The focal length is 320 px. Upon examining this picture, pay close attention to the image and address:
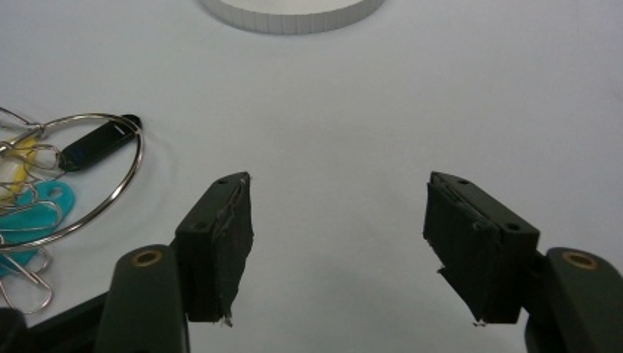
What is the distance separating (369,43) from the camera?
9.14 inches

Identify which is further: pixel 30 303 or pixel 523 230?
pixel 30 303

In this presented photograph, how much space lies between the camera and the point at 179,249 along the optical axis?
69mm

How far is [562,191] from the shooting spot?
0.172 meters

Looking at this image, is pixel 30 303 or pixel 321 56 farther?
pixel 321 56

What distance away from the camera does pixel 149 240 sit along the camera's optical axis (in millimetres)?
155

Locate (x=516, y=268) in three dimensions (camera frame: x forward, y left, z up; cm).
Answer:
(6.9, -4.5, -2.0)

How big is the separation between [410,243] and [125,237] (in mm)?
139

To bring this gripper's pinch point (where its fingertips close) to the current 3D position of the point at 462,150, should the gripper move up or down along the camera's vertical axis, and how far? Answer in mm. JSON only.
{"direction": "up", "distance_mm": 21}

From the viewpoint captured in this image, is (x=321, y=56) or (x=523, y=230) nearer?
(x=523, y=230)

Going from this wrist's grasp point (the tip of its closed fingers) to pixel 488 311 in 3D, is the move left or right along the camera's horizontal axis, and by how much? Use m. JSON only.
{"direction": "right", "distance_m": 0.032}

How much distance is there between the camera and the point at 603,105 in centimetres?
20.5

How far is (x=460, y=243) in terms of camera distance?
0.266 feet

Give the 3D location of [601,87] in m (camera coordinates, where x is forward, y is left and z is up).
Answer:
(0.213, -0.195, 0.059)

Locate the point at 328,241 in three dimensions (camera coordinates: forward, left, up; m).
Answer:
(0.156, -0.008, -0.032)

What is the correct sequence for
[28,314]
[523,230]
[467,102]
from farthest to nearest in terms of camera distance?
[467,102] → [28,314] → [523,230]

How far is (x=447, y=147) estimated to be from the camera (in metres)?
0.186

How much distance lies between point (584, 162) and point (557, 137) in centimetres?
2.0

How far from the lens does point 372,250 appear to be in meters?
0.154

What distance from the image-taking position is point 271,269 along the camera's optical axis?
0.487 ft

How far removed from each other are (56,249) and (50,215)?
0.017 m

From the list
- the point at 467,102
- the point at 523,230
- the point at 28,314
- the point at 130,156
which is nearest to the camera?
the point at 523,230

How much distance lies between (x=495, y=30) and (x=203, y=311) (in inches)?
10.96

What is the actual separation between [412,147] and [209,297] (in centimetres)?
14.7

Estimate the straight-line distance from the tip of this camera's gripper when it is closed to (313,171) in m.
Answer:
0.065

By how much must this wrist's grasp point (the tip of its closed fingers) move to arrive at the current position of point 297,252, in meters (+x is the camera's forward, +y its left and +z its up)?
(0.041, 0.015, -0.030)

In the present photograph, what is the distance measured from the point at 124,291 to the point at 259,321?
0.091m
